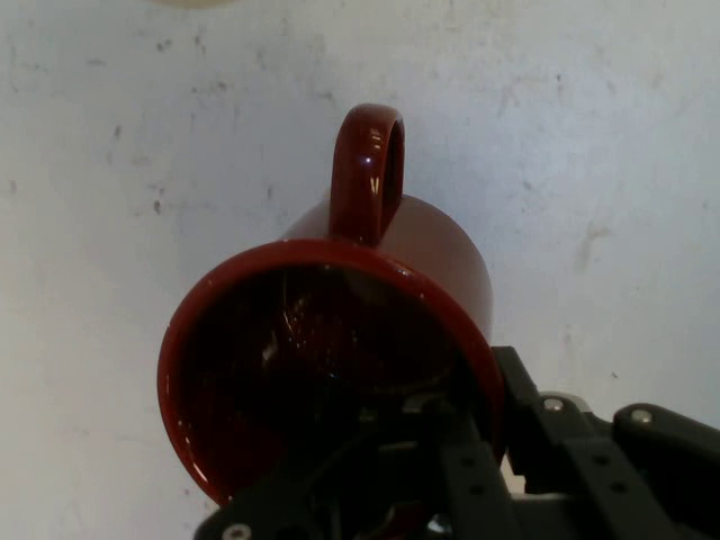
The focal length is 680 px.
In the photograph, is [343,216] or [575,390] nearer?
[343,216]

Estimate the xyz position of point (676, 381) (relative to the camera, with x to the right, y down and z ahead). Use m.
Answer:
(0.127, 0.045, 0.277)

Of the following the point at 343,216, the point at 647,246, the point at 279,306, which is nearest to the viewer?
the point at 343,216

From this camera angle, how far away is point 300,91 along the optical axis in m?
0.287

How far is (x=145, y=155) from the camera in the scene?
29.4 cm

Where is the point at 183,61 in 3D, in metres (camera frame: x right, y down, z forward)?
(-0.075, -0.089, 0.291)

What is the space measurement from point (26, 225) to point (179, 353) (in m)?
0.171

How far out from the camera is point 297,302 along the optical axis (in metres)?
0.225

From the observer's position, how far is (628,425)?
13.3 cm

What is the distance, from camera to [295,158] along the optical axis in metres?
0.288

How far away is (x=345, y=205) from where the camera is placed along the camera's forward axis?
155 millimetres

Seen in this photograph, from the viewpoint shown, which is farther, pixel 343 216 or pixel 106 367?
pixel 106 367

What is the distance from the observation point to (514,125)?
0.280 m

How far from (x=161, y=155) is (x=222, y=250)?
1.90 inches

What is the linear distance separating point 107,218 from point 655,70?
0.772 feet

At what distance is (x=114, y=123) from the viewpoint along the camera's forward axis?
0.966 ft

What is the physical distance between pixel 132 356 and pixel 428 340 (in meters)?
0.144

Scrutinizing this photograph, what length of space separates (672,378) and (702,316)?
0.028 meters

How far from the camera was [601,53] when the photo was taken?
27.6 centimetres

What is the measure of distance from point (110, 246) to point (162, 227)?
0.080 feet

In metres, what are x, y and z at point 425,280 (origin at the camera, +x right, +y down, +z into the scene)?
(0.014, 0.002, 0.145)

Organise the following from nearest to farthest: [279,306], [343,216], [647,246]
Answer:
[343,216]
[279,306]
[647,246]
